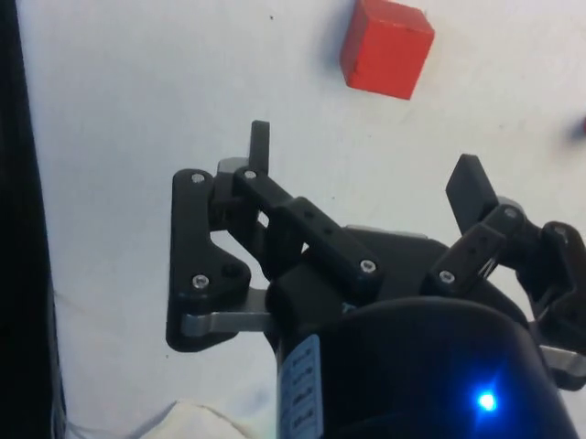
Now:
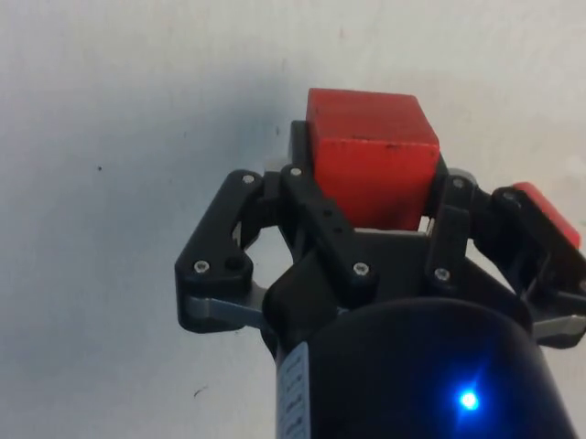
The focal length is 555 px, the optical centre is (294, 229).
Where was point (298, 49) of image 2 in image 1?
out of view
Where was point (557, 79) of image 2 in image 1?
out of view
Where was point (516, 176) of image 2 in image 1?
out of view
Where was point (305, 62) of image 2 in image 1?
out of view
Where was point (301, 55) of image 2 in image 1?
out of view
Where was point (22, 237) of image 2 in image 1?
[190, 69]
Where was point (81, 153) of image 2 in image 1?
[262, 0]
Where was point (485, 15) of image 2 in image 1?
out of view
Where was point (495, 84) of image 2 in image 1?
out of view
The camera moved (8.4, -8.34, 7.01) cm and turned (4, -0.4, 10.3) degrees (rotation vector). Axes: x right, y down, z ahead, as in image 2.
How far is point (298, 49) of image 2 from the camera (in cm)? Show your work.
In image 1: out of view, so can't triangulate
Depth ≈ 32.6 cm
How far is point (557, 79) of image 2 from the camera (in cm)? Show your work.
In image 1: out of view, so can't triangulate
Depth ≈ 35.9 cm
